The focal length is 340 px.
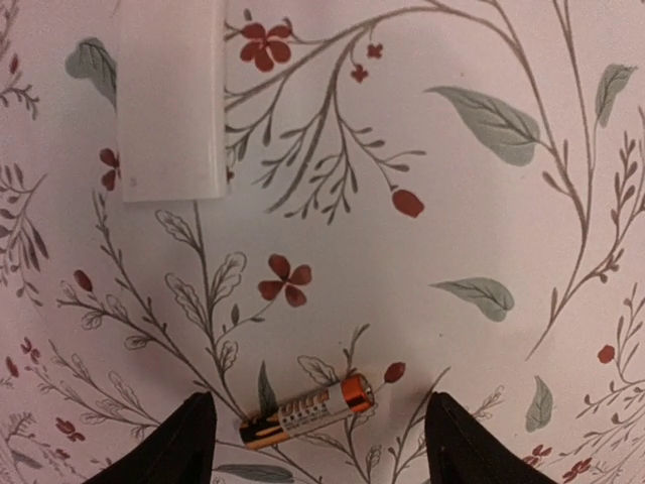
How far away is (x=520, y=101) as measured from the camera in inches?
2.80

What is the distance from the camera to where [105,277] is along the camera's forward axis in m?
0.09

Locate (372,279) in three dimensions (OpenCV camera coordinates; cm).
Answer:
(1.3, 1.1, 8.5)

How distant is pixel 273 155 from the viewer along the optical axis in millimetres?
78

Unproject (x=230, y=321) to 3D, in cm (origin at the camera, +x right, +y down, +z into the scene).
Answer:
(-2.4, 2.3, 9.0)

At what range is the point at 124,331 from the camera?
93mm

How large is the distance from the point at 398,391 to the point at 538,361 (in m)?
0.05

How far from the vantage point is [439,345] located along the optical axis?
0.296ft

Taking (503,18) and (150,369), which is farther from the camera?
(150,369)

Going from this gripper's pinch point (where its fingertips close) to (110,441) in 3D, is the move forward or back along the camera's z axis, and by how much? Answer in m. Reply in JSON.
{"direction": "forward", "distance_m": 0.019}

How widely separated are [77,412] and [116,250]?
0.09m

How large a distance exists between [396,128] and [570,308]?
78 millimetres

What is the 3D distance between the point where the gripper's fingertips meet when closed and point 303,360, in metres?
0.02

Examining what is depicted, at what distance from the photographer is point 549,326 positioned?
88 millimetres

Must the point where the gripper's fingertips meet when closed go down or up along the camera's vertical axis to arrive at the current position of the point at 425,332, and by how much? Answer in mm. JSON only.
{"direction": "up", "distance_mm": 26}

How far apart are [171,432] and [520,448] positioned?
12.8cm

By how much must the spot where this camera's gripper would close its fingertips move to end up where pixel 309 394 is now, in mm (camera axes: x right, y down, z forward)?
(-3, -5, 4)

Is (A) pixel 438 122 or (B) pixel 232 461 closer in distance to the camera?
(A) pixel 438 122

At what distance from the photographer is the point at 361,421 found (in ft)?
0.33

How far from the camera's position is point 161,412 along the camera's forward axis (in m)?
0.10

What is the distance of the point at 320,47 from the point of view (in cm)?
7.0

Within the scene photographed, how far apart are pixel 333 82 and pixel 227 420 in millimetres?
107

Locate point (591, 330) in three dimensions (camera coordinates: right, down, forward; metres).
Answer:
(0.092, 0.032, 0.089)
